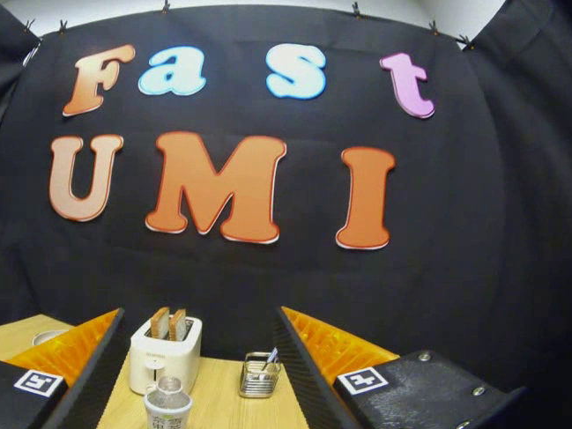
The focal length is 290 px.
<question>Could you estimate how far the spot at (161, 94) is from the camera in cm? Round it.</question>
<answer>76 cm</answer>
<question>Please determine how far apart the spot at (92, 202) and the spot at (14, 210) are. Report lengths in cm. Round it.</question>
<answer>39 cm</answer>
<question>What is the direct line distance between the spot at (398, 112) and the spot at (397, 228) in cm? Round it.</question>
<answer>39 cm</answer>
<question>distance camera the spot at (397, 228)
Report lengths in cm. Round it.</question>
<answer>73 cm</answer>
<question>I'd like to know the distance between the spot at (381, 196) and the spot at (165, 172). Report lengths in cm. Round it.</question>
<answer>57 cm</answer>
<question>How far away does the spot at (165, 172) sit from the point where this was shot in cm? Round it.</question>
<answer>70 cm</answer>
